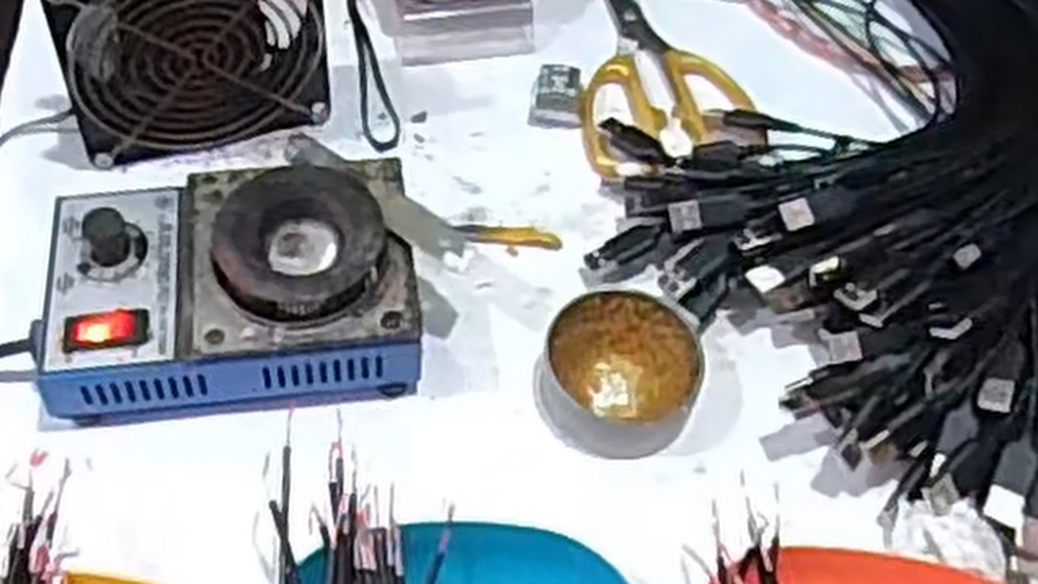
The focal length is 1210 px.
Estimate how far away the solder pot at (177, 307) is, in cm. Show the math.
Edge pixels: (34, 329), (419, 292)
Real size ≈ 16.0 cm
Apparent size = √((419 − 34)² + (329 − 292)²) = 387 px
Distance from the camera = focal length × real size ÷ apparent size = 1210 × 16.0 ÷ 387 = 50.0 cm
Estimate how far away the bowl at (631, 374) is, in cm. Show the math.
Edge pixels: (537, 374), (705, 374)
Real size ≈ 7.0 cm
Apparent size = 705 − 537 = 168 px
Distance from the camera = focal length × real size ÷ apparent size = 1210 × 7.0 ÷ 168 = 50.4 cm
